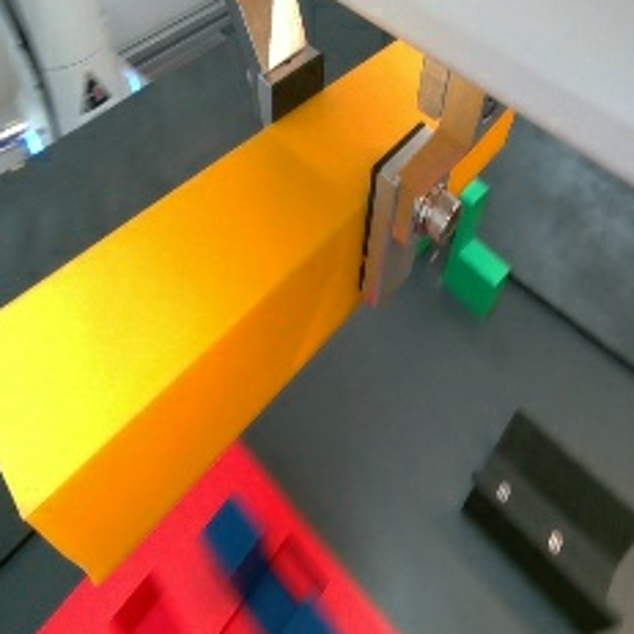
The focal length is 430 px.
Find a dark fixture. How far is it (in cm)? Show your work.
Location: (553, 528)
Edges: (519, 564), (599, 484)
Span in the image = √((599 - 519)² + (564 - 484)²) = 113 px
Physical span ≈ 9.1 cm
Distance from the camera = focal length × physical span / span in the image = 430 × 9.1 / 113 = 34.6 cm
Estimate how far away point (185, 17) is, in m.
0.879
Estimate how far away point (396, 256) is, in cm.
14.2
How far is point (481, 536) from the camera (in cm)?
38.6
